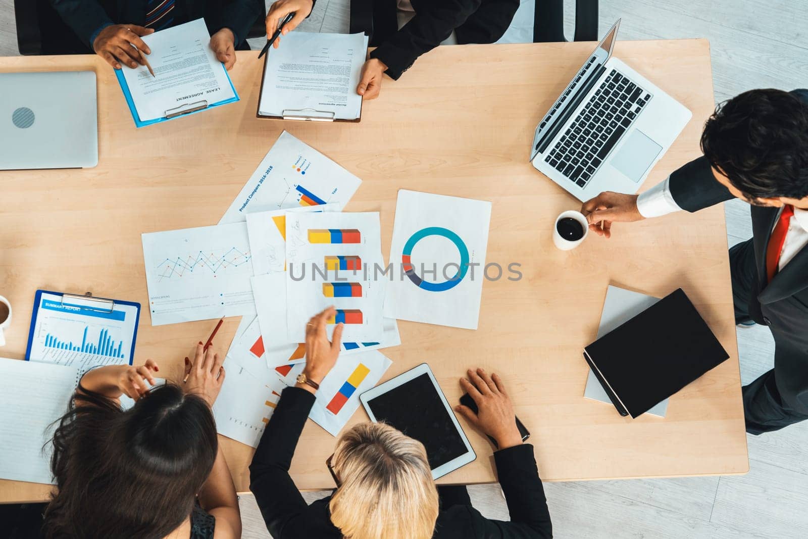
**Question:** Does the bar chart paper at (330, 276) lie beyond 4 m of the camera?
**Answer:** no

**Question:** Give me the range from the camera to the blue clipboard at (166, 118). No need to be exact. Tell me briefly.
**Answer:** Estimated at 1.6 m.

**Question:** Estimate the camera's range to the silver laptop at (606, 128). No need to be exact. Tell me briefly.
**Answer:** Close to 1.6 m.

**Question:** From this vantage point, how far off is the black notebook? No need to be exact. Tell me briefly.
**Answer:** Maybe 1.5 m.

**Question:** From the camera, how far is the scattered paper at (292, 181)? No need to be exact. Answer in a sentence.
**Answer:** That's 1.6 m.

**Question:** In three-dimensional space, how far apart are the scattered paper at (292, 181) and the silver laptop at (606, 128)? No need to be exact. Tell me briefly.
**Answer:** Somewhere around 0.7 m.

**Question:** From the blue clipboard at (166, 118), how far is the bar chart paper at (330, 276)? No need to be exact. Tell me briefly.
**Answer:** Approximately 0.5 m.

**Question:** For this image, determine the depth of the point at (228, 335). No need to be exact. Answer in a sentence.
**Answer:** I'd estimate 1.6 m.

